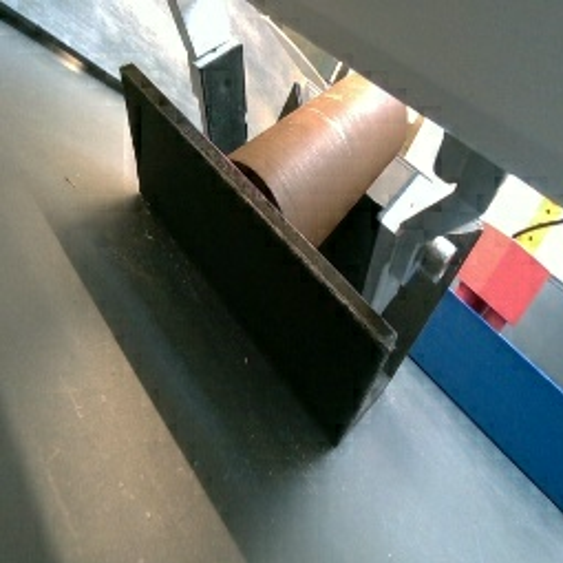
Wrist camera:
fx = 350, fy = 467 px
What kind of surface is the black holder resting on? It is resting on a smooth, flat grey surface.
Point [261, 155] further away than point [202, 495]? yes
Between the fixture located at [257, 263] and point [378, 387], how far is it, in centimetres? 8.0
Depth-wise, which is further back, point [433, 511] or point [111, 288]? point [433, 511]
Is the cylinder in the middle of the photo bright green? No, it's brown.
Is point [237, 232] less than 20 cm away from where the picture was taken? yes
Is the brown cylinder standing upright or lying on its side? The brown cylinder is lying on its side.
